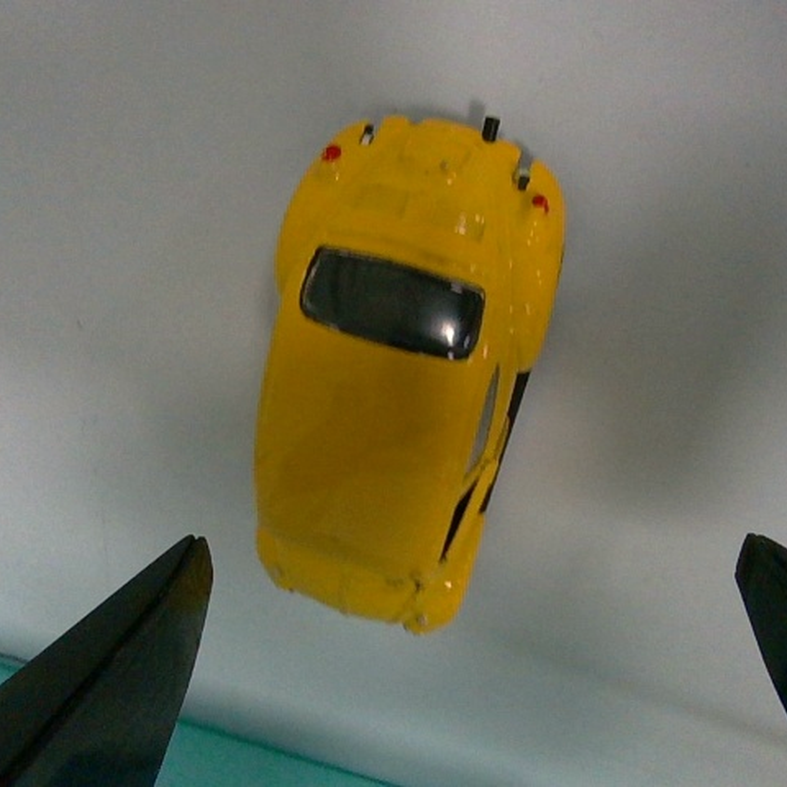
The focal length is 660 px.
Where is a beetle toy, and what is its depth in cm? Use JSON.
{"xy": [397, 377], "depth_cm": 8.8}
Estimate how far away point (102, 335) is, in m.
0.149
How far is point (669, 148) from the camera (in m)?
0.098
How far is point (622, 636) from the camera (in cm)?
15.7
